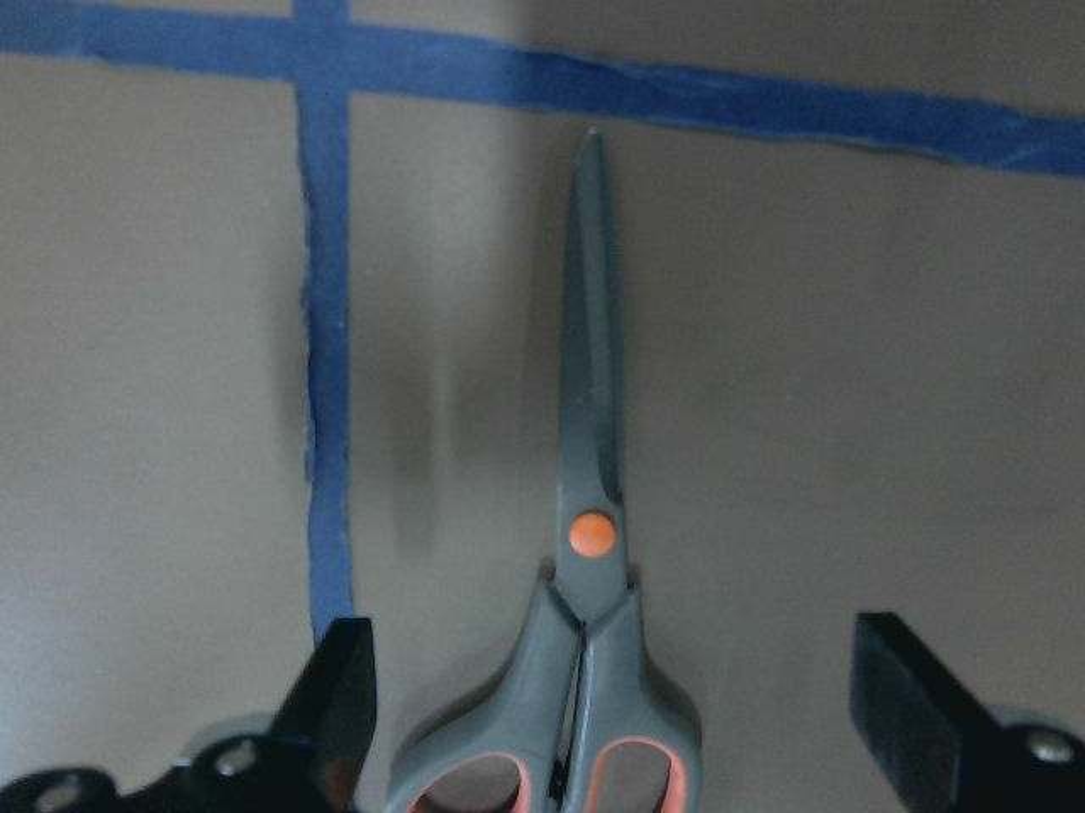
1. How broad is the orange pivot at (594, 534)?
1.0cm
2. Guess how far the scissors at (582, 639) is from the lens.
18.4cm
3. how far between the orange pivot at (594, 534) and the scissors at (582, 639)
3.0cm
